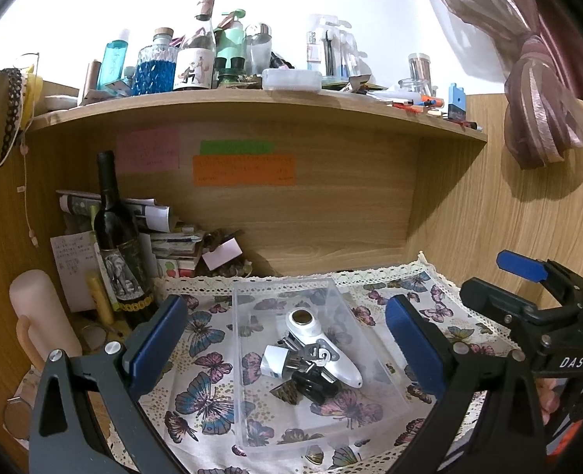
**depth from camera for the butterfly cloth seen at (x=205, y=396)**
23cm.

**Give me the depth of the spot at (x=143, y=134).**
38cm.

**what depth is the spot at (x=208, y=298) at**
40cm.

**Measure the straight-line distance from the butterfly cloth seen at (x=205, y=396) to the spot at (x=437, y=255).**
53cm.

**Estimate the distance from the camera to the spot at (x=437, y=255).**
48cm.

**How far away does the spot at (x=157, y=359) sit from the point where this was shot?**
7cm.

**Now determine: the spot at (x=337, y=149) or the spot at (x=299, y=320), which is farther from the camera?**
The spot at (x=337, y=149).

**Would you say the spot at (x=337, y=176) sits under 20cm away from the camera?**
No.

